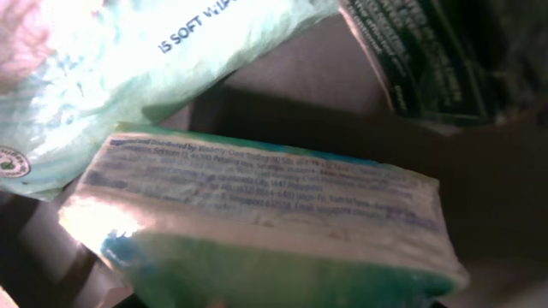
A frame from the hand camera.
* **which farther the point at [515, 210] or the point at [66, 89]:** The point at [515, 210]
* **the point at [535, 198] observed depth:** 8.4 cm
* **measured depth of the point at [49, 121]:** 6.7 cm
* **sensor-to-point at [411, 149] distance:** 8.3 cm
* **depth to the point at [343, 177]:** 6.6 cm
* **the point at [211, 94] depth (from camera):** 8.4 cm
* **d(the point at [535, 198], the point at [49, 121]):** 13.7 cm
